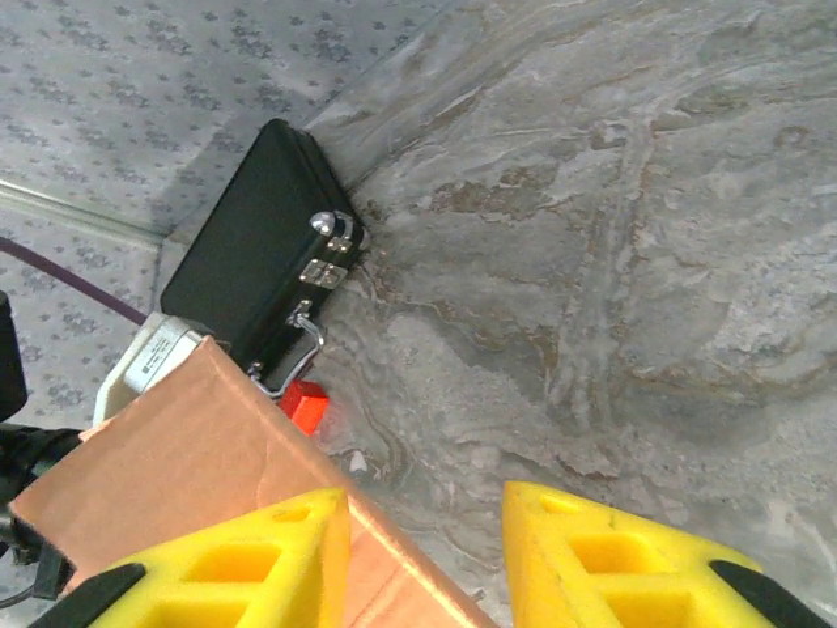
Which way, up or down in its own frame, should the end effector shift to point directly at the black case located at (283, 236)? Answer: down
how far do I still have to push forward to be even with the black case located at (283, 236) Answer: 39 centimeters
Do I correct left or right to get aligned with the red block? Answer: left
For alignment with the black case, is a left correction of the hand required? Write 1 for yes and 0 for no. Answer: 1
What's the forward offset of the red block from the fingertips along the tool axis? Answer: 32 centimeters
